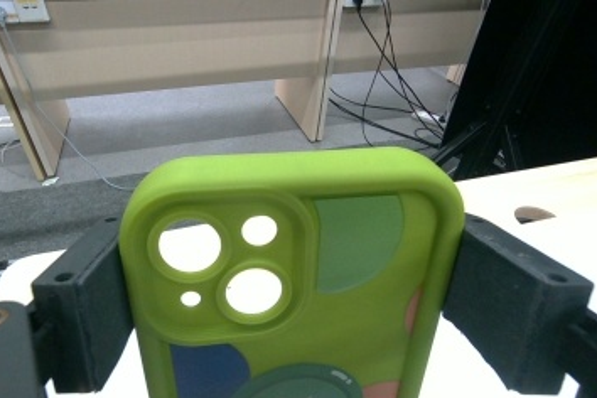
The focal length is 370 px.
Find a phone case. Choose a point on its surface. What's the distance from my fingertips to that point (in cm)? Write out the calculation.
Where the fingertips would meet: pixel (288, 227), depth ≈ 11.4 cm
Phone case: pixel (292, 285), depth ≈ 7.8 cm
Forward = object depth − fingertip depth = 7.8 − 11.4 = -3.6 cm
Right of the fingertips ≈ -0.2 cm
Down from the fingertips ≈ 1.0 cm
Straight-line distance = √(forward² + right² + down²) = √((-3.6)² + (-0.2)² + 1.0²) = 3.7 cm
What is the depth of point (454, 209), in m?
0.076
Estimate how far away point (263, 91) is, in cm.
225.4
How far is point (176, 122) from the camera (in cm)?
196.2
